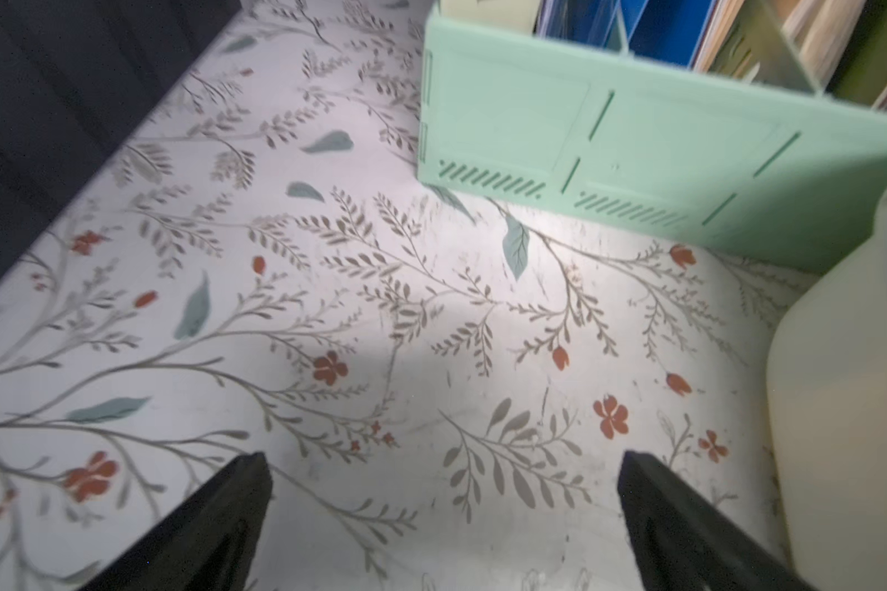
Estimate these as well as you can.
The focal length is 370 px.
For alignment with the mint-green file organiser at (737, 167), how should the TCP move sideways and vertically in the tool frame? The offset is 14 centimeters to the right and 5 centimeters up.
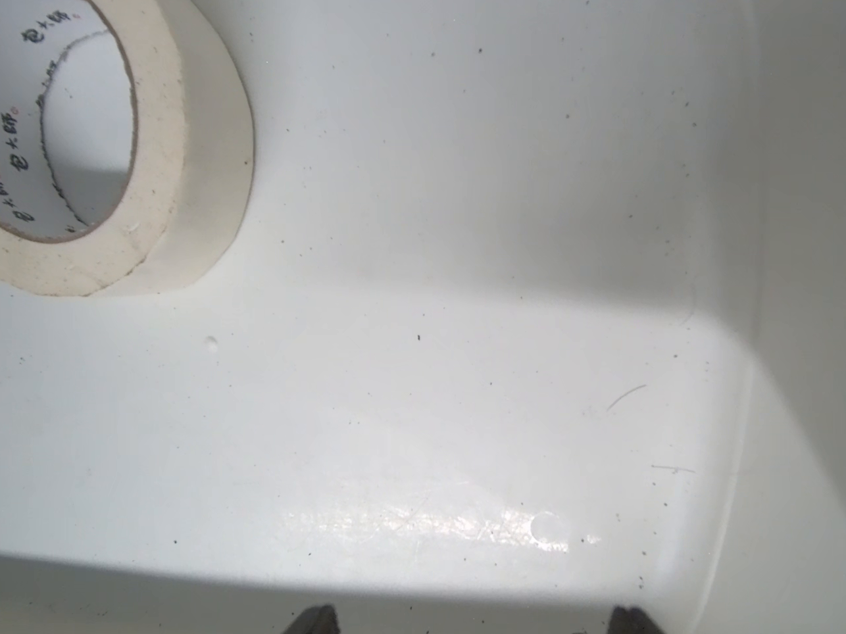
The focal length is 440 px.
For alignment with the roll at (68, 108), how should the TCP move sideways and vertically in the tool frame? The offset is 17 centimeters to the left and 10 centimeters up.
